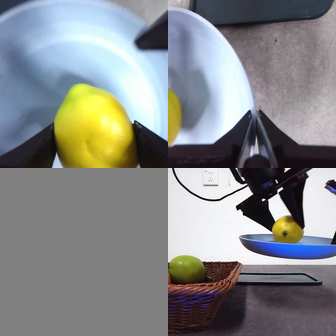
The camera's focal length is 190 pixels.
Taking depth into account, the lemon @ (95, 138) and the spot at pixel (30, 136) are 110 mm apart.
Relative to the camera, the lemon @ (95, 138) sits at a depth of 105 mm.
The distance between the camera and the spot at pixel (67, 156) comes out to 112 mm.
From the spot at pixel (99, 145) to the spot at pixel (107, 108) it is 23 mm.
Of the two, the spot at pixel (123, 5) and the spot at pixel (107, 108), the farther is the spot at pixel (123, 5).
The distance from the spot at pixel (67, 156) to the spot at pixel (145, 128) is 51 mm.
